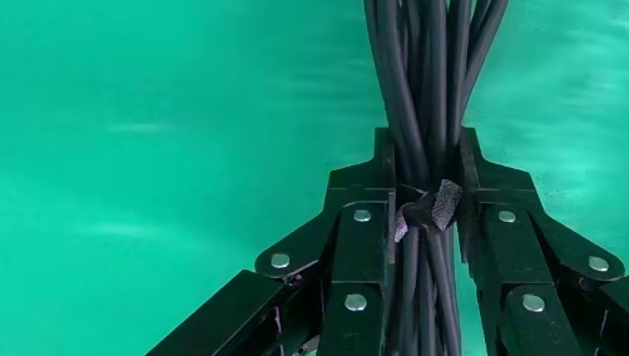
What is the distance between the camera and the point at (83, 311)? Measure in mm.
Around 264 millimeters
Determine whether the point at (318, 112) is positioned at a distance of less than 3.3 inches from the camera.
No
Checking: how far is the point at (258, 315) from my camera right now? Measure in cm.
Around 9.9 centimeters
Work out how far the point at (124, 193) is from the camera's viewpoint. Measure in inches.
Around 9.4 inches
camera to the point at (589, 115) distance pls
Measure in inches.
Around 7.3 inches
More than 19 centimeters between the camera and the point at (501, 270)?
No
